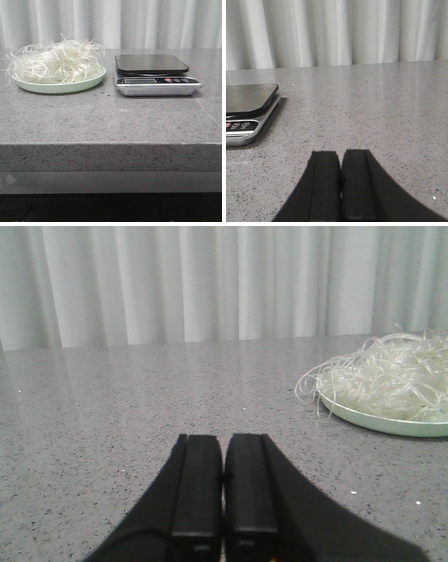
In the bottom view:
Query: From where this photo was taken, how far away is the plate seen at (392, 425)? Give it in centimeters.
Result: Around 32.5 cm.
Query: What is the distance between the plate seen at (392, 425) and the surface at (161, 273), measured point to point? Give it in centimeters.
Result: Around 61.2 cm.
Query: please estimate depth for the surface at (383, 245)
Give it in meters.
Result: Around 0.758 m.
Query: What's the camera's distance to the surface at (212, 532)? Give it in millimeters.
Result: Around 72 mm.
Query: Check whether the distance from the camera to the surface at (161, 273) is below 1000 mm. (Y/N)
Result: Y.
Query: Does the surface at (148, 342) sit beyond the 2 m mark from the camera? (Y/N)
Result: N.
